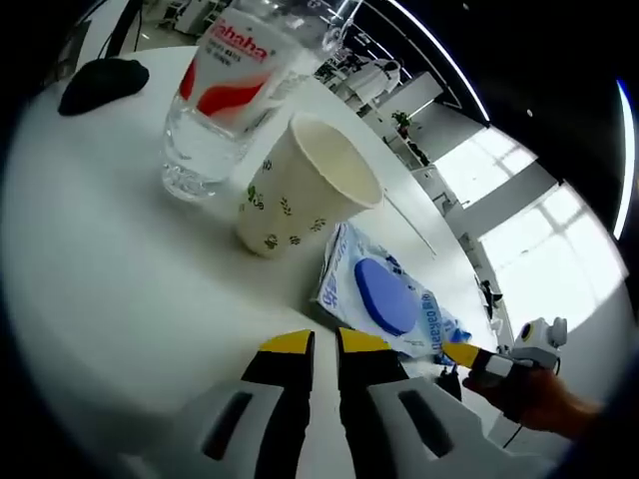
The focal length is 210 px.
<question>Depth check: is pixel x=408, y=382 in front of the cup seen at x=300, y=187 from the camera's point of view?
[1] No
[2] Yes</question>
<answer>[2] Yes</answer>
<question>The bottle seen at x=223, y=100 and the cup seen at x=300, y=187: distance?
[1] 5.3 cm
[2] 10.4 cm</question>
<answer>[1] 5.3 cm</answer>
<question>Please give distance of pixel x=448, y=130 from pixel x=209, y=143.
[1] 367.6 cm
[2] 574.5 cm
[3] 235.2 cm</question>
<answer>[2] 574.5 cm</answer>
<question>The bottle seen at x=223, y=100 vs pixel x=448, y=130, which is nearer the lens?
[1] pixel x=448, y=130
[2] the bottle seen at x=223, y=100</question>
<answer>[2] the bottle seen at x=223, y=100</answer>
<question>Camera-to-pixel x=287, y=132 range?
[1] 1.8 cm
[2] 4.0 cm
[3] 0.8 cm
[4] 8.7 cm</question>
<answer>[4] 8.7 cm</answer>
<question>How far away does pixel x=440, y=385 sit from the point where this was shot?
[1] 13.5 cm
[2] 8.7 cm
[3] 21.0 cm</question>
<answer>[3] 21.0 cm</answer>
<question>Judging by depth only, is pixel x=416, y=122 nearer to the viewer than pixel x=402, y=344?
[1] No
[2] Yes</question>
<answer>[1] No</answer>
